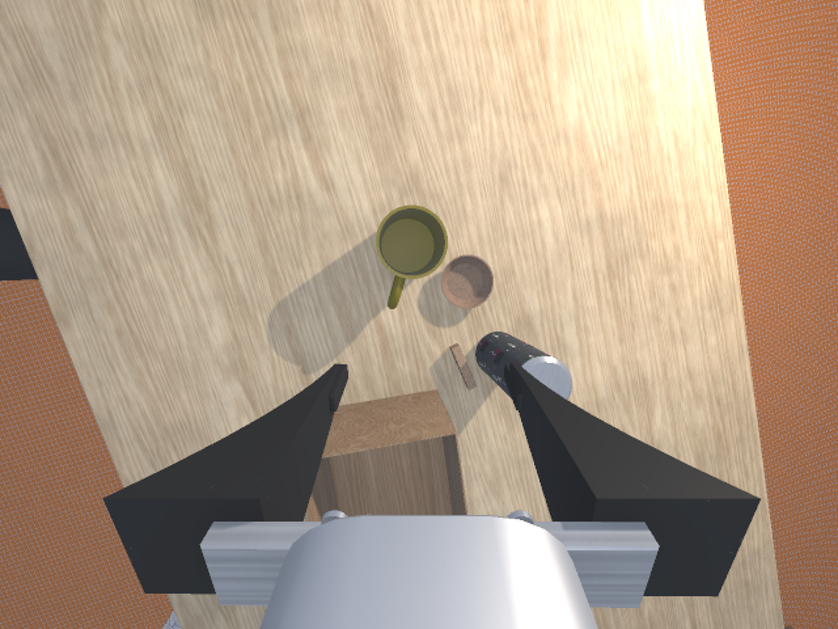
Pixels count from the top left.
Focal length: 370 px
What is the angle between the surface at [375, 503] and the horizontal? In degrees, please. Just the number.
0
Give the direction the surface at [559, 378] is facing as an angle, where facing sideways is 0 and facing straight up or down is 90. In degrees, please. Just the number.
89
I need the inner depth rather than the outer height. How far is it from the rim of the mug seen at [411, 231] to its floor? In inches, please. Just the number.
2
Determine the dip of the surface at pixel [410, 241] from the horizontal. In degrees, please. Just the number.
0
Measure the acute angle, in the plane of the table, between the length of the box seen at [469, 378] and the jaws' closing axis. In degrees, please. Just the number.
67
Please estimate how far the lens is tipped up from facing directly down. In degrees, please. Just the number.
9
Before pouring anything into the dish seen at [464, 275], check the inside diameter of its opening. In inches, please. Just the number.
2
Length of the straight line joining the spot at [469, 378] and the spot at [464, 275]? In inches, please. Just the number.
5
